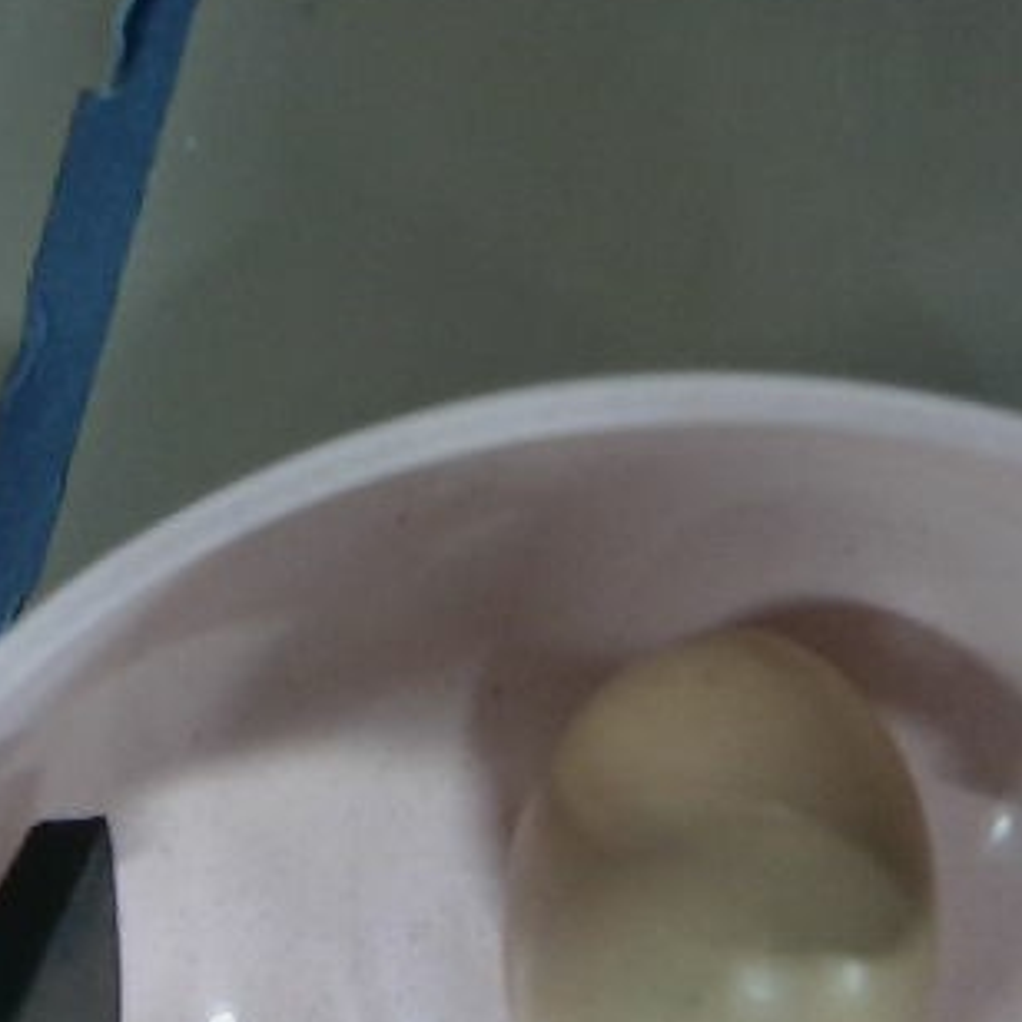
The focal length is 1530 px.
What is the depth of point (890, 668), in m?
0.168
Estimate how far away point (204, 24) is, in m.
0.172
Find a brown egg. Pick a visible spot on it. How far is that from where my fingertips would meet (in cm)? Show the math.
Where the fingertips would meet: at (572, 851), depth ≈ 16.0 cm
Brown egg: at (721, 861), depth ≈ 14.5 cm
Ahead = object depth − fingertip depth = 14.5 − 16.0 = -1.5 cm
Right of the fingertips ≈ 1.3 cm
Down from the fingertips ≈ -0.5 cm
Straight-line distance = √(ahead² + right² + down²) = √((-1.5)² + 1.3² + (-0.5)²) = 2.0 cm
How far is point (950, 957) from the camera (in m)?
0.171
